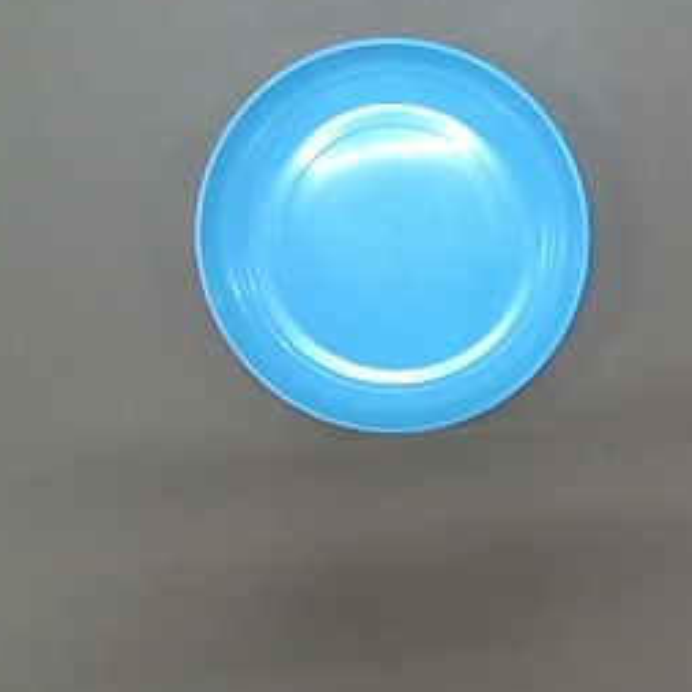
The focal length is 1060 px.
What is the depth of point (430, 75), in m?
0.531
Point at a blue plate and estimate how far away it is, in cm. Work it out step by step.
Location: (395, 231)
Edges: (198, 235), (589, 235)
Size in pixels = 589 - 198 = 391 px
True size ≈ 19.6 cm
Depth = focal length × true size / size in pixels = 1060 × 19.6 / 391 = 53.1 cm
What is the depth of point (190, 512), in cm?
57.4
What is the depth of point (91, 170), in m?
0.544
